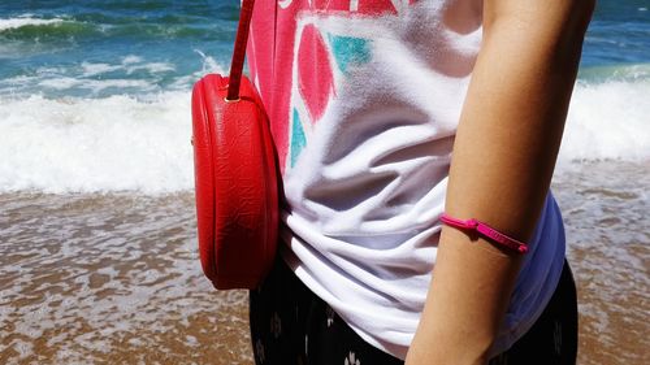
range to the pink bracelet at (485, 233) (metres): 0.832
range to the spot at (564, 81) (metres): 0.820
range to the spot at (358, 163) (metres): 0.971
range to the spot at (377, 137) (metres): 0.965
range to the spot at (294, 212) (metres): 1.058
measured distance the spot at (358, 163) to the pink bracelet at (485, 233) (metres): 0.177
